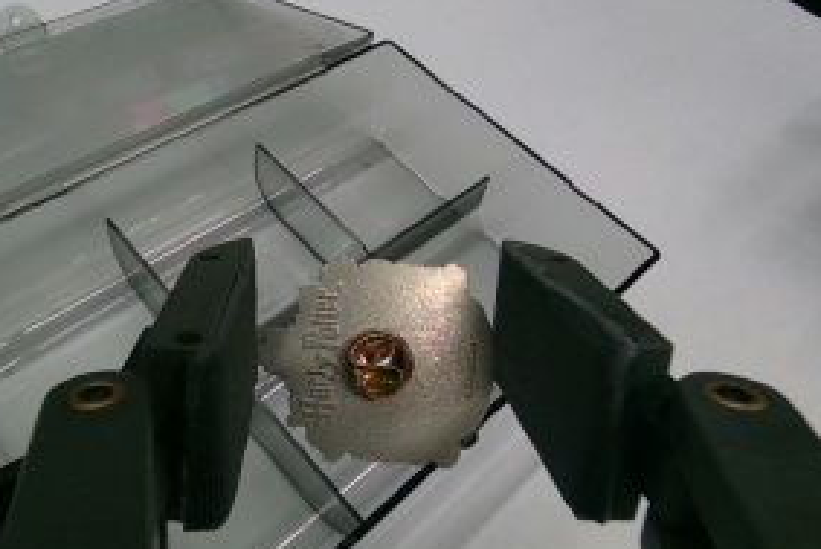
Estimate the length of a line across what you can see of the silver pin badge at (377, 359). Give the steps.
Physical size ≈ 3.2 cm
Edge pixels: (370, 460), (384, 263)
Size in pixels = sqrt((384 - 370)^2 + (460 - 263)^2) = 197 px
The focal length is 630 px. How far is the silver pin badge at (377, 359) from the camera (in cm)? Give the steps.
Depth = focal length * physical size / size in pixels = 630 * 3.2 / 197 = 10.2 cm
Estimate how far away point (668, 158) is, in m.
0.289
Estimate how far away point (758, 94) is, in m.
0.329
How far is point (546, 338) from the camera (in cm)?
9.0
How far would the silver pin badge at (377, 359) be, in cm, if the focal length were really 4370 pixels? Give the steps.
Depth = focal length * physical size / size in pixels = 4370 * 3.2 / 197 = 71.0 cm
